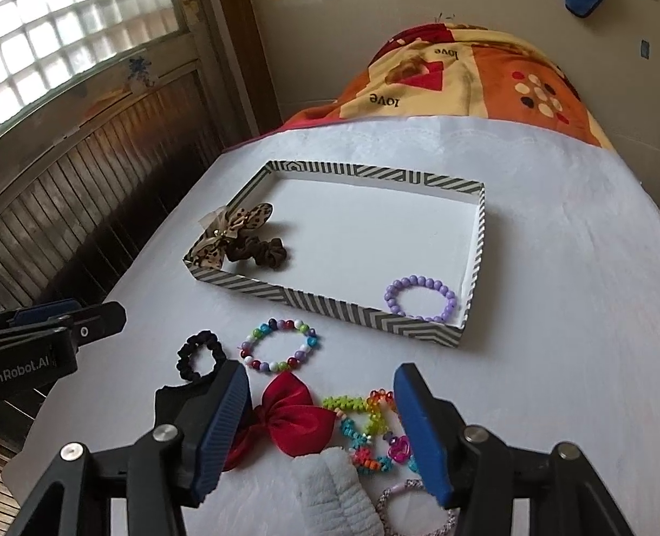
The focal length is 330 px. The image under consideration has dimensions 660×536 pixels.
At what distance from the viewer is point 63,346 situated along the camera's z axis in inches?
3.84

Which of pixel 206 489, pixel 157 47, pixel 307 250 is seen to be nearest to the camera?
pixel 206 489

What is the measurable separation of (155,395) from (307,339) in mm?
159

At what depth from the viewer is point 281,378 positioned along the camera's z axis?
272mm

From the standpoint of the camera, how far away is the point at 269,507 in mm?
209

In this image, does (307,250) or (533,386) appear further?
(307,250)

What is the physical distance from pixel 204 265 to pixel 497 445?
331 millimetres

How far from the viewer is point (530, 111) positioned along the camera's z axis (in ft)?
1.510

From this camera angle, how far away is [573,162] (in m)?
0.411

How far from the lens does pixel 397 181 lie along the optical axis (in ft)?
1.471

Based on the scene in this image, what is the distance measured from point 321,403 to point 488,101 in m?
0.555

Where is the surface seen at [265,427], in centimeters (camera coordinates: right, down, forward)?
(-5.3, 13.0, 24.6)

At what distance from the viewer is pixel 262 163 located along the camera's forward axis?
0.555 metres

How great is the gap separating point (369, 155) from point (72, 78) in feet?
1.718

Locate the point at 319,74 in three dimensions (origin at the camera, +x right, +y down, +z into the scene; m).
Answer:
(-0.023, -0.527, 0.796)

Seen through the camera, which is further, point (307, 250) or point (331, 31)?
point (331, 31)

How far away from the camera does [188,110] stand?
25.31 inches

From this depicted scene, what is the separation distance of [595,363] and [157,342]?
47.9cm

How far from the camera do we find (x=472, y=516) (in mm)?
47

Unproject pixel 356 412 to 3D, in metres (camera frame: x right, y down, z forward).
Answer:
(0.023, 0.121, 0.260)

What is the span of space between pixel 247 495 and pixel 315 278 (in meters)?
0.238

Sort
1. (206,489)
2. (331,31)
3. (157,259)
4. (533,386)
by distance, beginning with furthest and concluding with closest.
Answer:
(331,31) > (157,259) > (533,386) > (206,489)

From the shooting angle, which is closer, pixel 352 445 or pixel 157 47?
pixel 352 445
